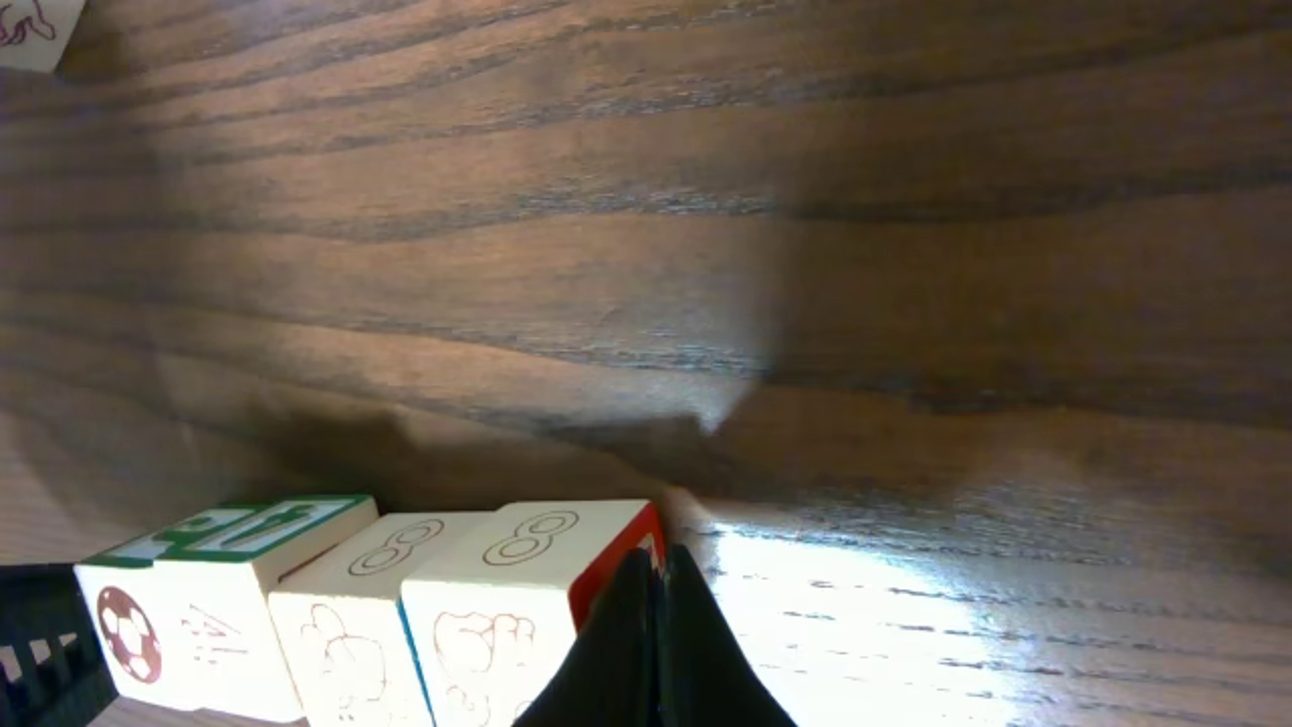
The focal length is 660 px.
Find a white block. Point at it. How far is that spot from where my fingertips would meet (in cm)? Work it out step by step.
Where the fingertips would meet: at (638, 601), depth ≈ 9.5 cm
White block: at (499, 596), depth ≈ 9.0 cm
Ahead = object depth - fingertip depth = 9.0 - 9.5 = -0.5 cm
Right of the fingertips ≈ -1.9 cm
Down from the fingertips ≈ -0.2 cm
Straight-line distance = √(ahead² + right² + down²) = √((-0.5)² + (-1.9)² + (-0.2)²) = 2.0 cm
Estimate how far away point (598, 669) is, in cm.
6.3
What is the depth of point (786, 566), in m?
0.105
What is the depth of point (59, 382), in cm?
17.4
